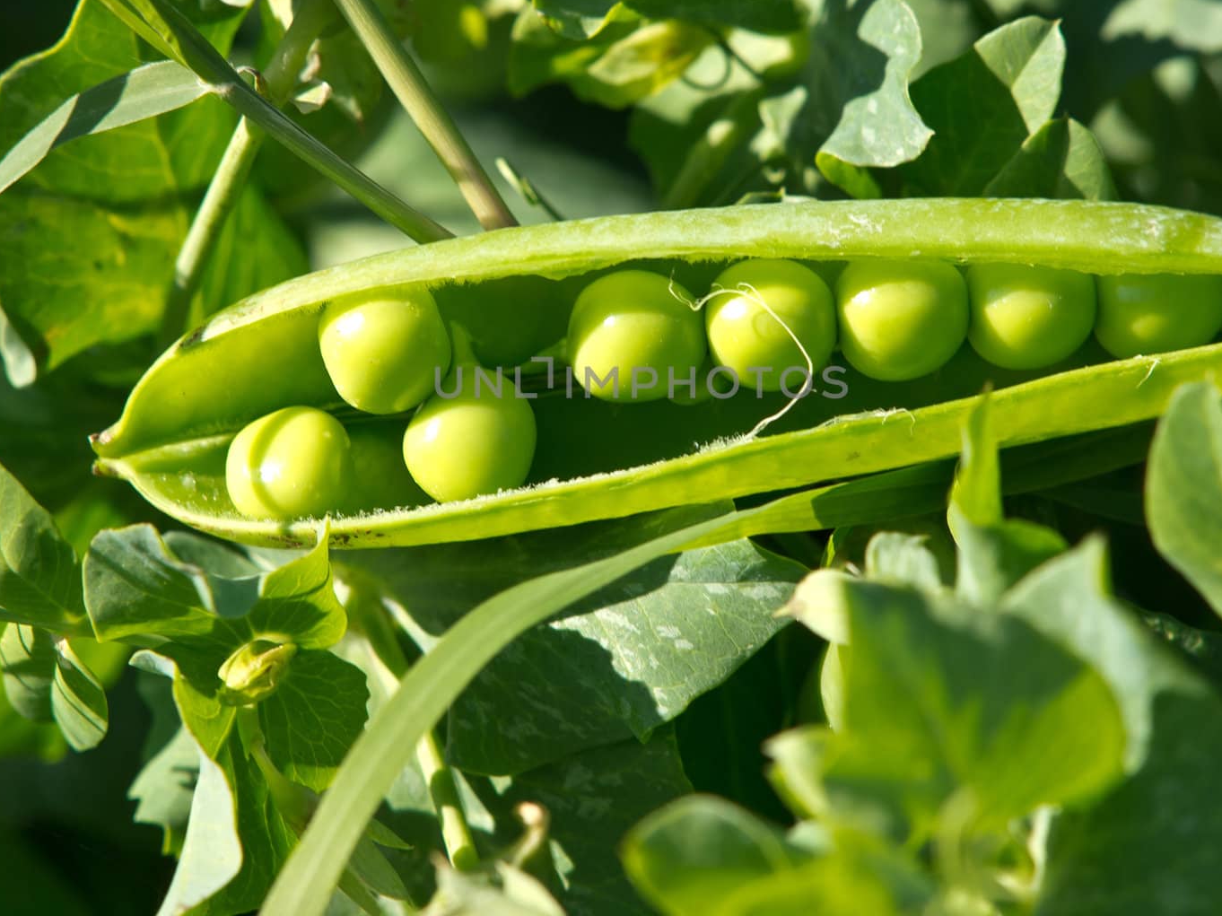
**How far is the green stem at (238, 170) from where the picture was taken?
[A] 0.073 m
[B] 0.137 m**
[B] 0.137 m

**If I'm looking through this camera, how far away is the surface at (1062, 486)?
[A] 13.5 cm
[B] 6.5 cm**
[A] 13.5 cm

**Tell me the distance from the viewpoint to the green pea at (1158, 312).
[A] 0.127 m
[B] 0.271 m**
[A] 0.127 m

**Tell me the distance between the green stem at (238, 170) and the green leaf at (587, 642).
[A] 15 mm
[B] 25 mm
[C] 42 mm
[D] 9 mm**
[C] 42 mm

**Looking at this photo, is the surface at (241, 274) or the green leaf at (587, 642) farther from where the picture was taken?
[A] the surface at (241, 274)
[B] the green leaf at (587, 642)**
[A] the surface at (241, 274)

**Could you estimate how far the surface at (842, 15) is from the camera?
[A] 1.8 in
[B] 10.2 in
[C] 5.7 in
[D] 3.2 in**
[C] 5.7 in

